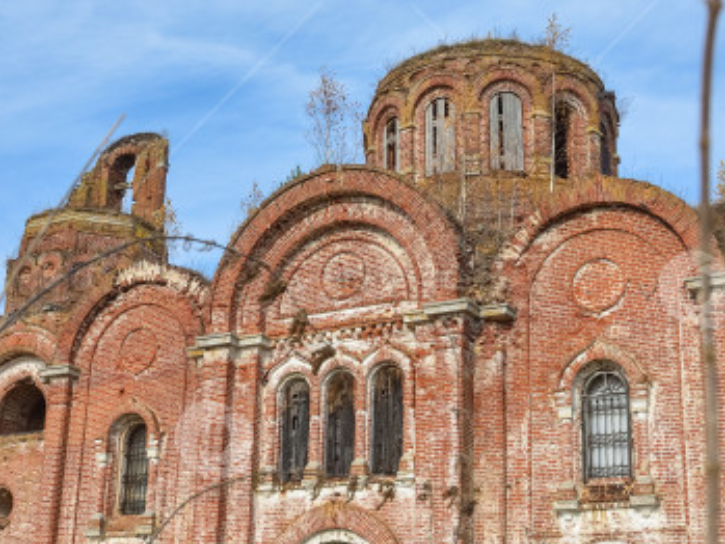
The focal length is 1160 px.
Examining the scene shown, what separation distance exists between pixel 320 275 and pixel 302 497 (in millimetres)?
3762

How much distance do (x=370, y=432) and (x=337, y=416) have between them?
0.86 metres

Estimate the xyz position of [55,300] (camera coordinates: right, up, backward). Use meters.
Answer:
(-6.55, -0.60, -24.47)

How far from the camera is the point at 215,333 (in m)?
19.6

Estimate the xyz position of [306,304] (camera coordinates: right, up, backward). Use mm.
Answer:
(-947, -546, -19412)

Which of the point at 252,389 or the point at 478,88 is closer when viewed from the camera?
the point at 252,389

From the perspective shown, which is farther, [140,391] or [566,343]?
[140,391]

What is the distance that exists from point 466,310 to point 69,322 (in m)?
8.14

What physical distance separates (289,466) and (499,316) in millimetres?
4157

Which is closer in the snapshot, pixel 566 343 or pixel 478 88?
pixel 566 343

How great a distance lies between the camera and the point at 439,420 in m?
17.3

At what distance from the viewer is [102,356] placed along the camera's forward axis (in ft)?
70.2

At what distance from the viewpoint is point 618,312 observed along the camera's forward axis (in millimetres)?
17298

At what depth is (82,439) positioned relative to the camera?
2092 cm

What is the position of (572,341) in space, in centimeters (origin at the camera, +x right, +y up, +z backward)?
(315, -105, -1747)

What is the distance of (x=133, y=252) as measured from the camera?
73.5ft

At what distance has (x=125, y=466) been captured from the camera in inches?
815

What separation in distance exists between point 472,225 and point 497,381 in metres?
3.36

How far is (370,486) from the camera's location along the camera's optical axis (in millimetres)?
17563

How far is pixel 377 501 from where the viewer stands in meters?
17.4

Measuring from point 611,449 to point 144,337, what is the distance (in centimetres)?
878
